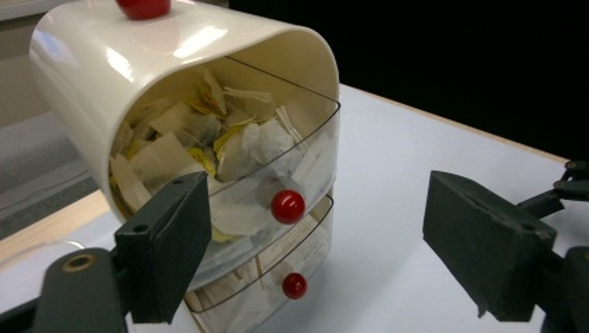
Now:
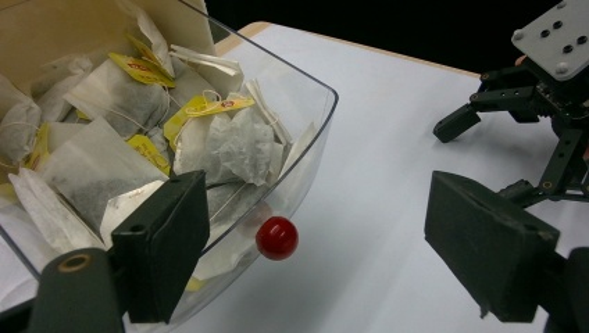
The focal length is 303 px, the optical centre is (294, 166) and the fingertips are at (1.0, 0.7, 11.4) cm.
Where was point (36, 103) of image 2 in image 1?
[132, 129]
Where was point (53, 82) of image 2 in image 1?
[144, 116]
